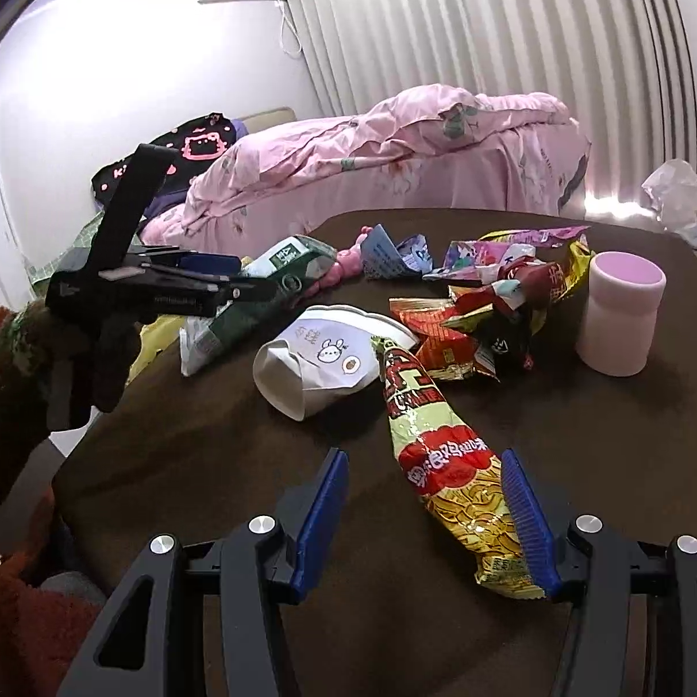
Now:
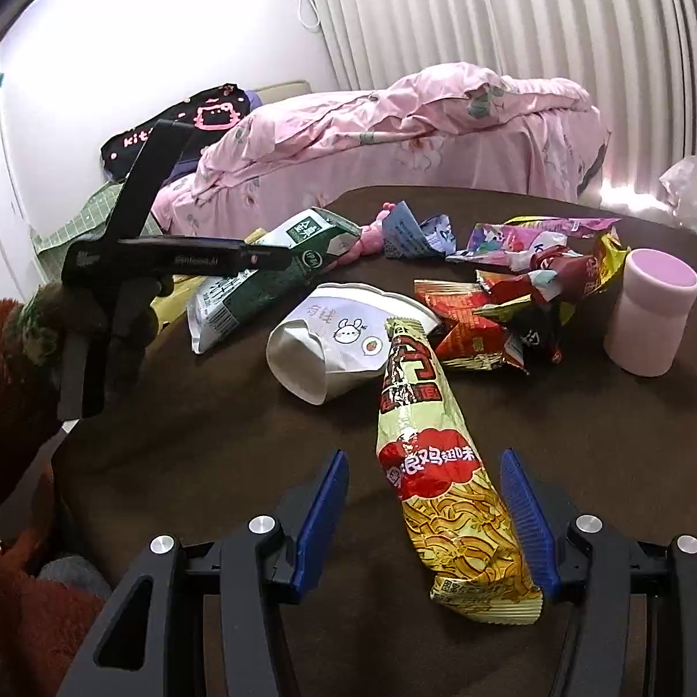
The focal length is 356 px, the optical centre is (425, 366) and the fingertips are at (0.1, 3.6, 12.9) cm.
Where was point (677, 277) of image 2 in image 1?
[642, 275]
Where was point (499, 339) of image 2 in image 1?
[468, 349]
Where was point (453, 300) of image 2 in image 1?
[425, 316]
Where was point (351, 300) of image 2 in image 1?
[335, 321]
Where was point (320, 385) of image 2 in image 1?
[299, 402]
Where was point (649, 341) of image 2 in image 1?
[620, 341]
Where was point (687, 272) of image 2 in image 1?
[652, 270]
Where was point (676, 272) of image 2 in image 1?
[640, 270]
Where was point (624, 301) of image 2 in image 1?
[591, 304]
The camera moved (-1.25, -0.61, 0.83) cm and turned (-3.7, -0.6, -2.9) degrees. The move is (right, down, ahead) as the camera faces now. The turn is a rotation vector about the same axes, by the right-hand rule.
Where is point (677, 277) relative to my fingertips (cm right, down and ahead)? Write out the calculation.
Same point in image 1: (642, 275)
Lens distortion: too large to triangulate
Depth: about 15.9 cm
Right of the camera: about 14.3 cm
Down from the camera: about -5.1 cm
Offset = (right, down, depth) - fingertips = (14.3, -5.1, 15.9) - (0.1, 3.6, 12.9) = (14.2, -8.7, 3.0) cm
Would the fingertips close on that exact spot? no
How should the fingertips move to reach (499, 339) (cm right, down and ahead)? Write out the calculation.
Same point in image 1: (468, 349)
Lens distortion: small
Without the rotation = (468, 349) rotated by (3.7, 0.6, 2.9) degrees = (473, 328)
Parallax in x = 473 - 499 = -26 px
Pixels from centre = 473 - 425 = 48 px
Depth = (focal length * move right - pixels from centre * move ahead) / parallax = (356 * (-1.25) - 48 * 0.83) / (-26) = (-445 - 39.84) / (-26) = -484.84 / (-26) = 18.6 cm
Right of the camera = (x - centre x) * depth / focal length = (499 - 425) * 18.6 / 356 = 3.9 cm
Down from the camera = (y - centre y) * depth / focal length = (339 - 366) * 18.6 / 356 = -1.4 cm
Offset = (right, down, depth) - fingertips = (3.9, -1.4, 18.6) - (0.1, 3.6, 12.9) = (3.8, -5.0, 5.7) cm
Would the fingertips close on that exact spot? no
